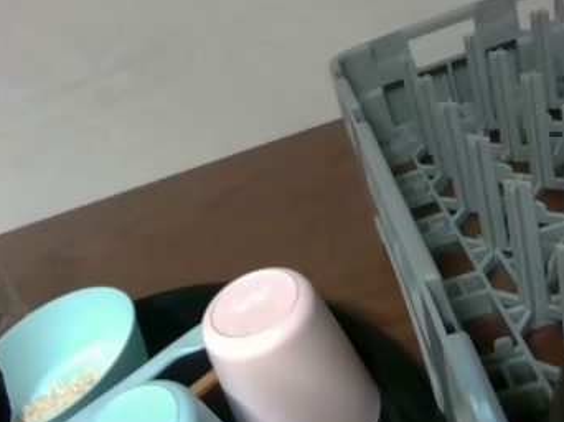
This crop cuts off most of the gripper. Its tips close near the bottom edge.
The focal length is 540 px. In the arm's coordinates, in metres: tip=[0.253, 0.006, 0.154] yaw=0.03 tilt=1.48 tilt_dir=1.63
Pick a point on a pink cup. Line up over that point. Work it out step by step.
Pink cup: pixel (302, 393)
Going straight down, the gripper lands: below the image
Gap right in the image ≈ -0.033 m
Gap up in the image ≈ 0.104 m
Image right, in the arm's axes = (cos(yaw), sin(yaw)) = (cos(0.03), sin(0.03)) = (1.000, 0.030)
Image up, in the arm's axes = (-sin(yaw), cos(yaw)) = (-0.030, 1.000)
Move = gap right × image right + gap up × image up = -0.033 × (1.000, 0.030) + 0.104 × (-0.030, 1.000) = (-0.036, 0.103) m
Target = tip + move = (0.253, 0.006) + (-0.036, 0.103) = (0.217, 0.109) m
Distance to move = √((-0.036)² + 0.103²) = 0.109 m
Lined up already (within 0.02 m)? 0.109 ≥ 0.02, so no
